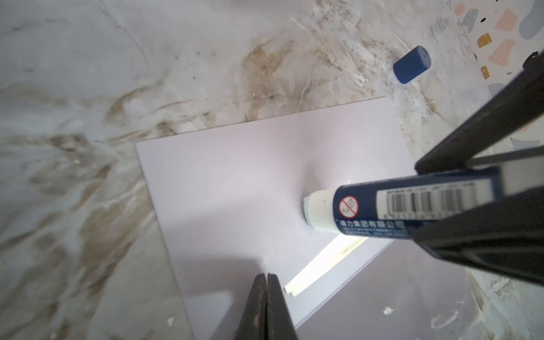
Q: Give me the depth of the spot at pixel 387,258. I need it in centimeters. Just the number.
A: 14.6
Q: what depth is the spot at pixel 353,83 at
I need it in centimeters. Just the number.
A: 17.4
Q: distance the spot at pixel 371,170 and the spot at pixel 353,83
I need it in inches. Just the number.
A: 3.1
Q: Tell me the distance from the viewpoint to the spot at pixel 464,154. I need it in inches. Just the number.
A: 2.6
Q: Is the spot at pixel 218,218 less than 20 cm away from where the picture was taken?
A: yes
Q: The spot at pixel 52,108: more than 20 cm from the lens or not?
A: no
